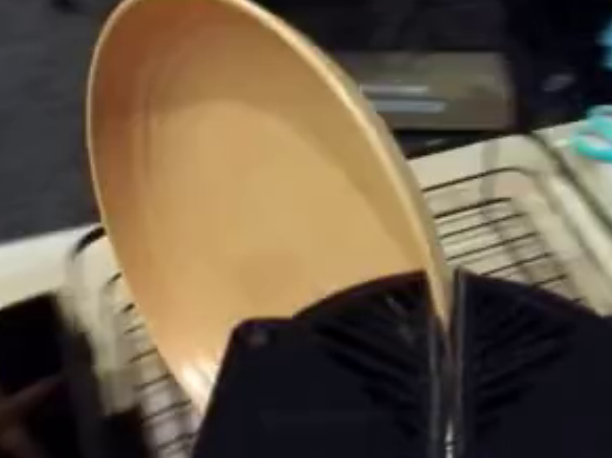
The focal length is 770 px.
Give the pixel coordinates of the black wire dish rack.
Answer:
[554, 244]

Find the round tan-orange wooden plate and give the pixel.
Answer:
(249, 183)

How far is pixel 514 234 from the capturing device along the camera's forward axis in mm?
720

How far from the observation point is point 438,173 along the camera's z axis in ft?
2.495

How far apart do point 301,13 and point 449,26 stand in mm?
477

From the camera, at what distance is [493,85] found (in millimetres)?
2113

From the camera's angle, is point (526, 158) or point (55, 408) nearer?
point (55, 408)

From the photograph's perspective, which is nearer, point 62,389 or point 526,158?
point 62,389

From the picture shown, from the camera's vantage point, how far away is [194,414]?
61.2cm

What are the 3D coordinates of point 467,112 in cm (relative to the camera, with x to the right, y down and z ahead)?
(44.2, -32.0, 206.1)

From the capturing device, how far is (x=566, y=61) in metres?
2.298

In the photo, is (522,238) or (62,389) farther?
(522,238)

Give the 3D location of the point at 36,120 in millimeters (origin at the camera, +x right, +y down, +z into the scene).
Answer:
(-708, -293, 2209)

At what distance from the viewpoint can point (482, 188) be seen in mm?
761

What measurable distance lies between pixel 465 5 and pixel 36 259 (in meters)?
2.131

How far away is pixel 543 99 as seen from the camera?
2.198 metres

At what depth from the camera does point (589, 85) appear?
2096 millimetres

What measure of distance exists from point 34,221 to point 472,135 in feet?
3.695

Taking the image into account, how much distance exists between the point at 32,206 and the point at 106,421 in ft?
5.038
